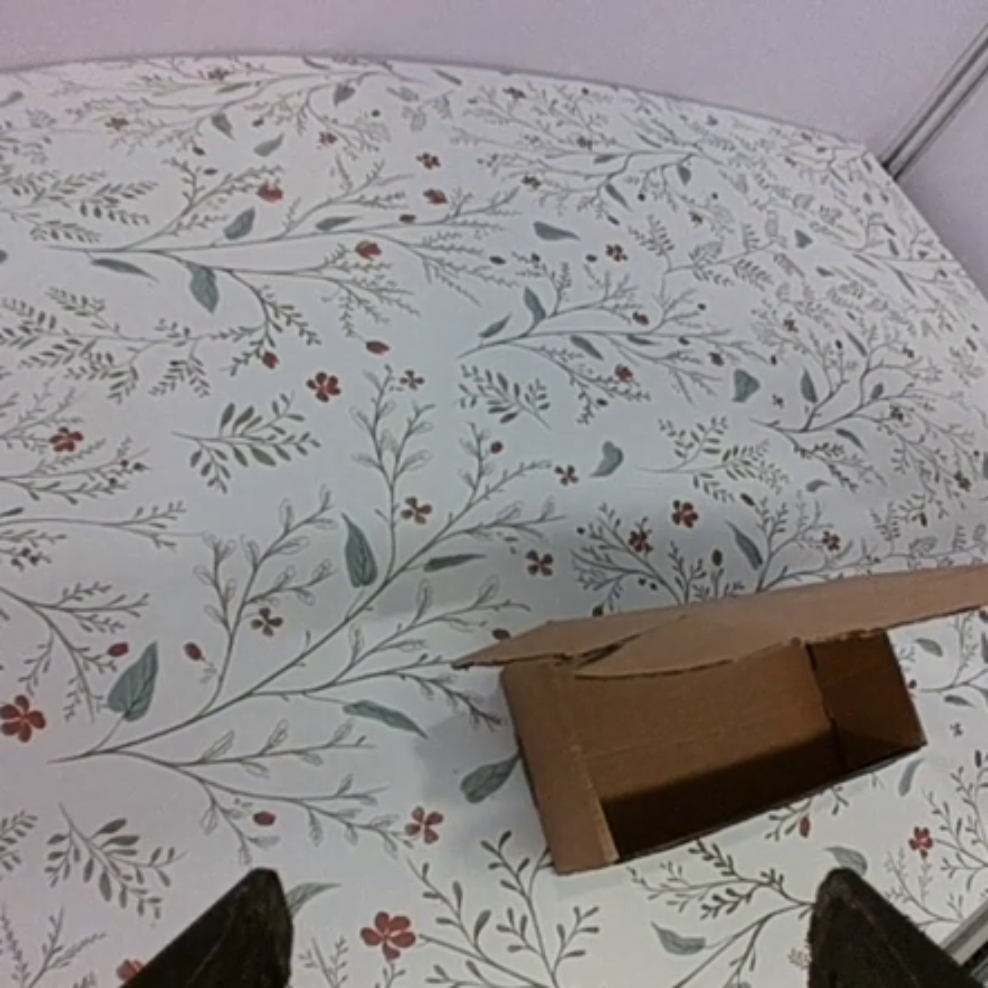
1. the box @ [673, 725] less than 100 mm from the end effector fingertips
True or false?
false
2. the red flower @ [390, 933] less than 82 mm from the end effector fingertips
True or false?
false
